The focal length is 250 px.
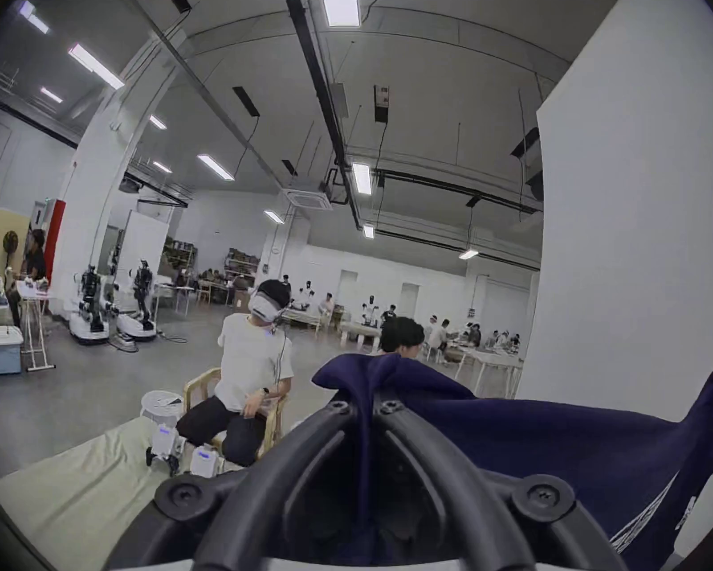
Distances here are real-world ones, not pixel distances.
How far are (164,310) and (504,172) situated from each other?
9.252 m

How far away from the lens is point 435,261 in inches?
342.01

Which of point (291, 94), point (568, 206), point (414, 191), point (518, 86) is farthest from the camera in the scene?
point (414, 191)

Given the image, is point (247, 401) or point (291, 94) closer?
point (247, 401)

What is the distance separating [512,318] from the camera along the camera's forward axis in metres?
8.317

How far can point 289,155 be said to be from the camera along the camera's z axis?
718.8cm

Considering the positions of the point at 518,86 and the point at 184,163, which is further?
the point at 184,163

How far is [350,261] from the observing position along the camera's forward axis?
28.945 feet

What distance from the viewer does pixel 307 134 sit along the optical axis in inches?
232.40

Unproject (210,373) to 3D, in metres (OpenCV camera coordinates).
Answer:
(-0.875, 0.521, 1.302)

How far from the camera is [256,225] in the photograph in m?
9.021

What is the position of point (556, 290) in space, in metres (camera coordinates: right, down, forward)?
(1.100, 0.028, 1.111)

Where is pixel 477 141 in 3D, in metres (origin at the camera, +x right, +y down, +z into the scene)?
(2.697, -3.272, 4.705)

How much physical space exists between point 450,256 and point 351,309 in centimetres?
398.2

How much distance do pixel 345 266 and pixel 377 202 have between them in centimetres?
273.0

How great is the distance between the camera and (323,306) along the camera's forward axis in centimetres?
866.6

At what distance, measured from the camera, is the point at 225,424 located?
1.134 metres

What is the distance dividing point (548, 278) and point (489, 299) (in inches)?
321.96

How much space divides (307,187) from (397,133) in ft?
8.248

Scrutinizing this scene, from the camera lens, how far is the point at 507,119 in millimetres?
3663

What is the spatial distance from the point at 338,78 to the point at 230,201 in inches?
280.36

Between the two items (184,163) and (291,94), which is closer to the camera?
(291,94)

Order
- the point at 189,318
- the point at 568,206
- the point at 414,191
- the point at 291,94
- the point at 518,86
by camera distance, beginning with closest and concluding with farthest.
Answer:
the point at 568,206 < the point at 518,86 < the point at 291,94 < the point at 189,318 < the point at 414,191
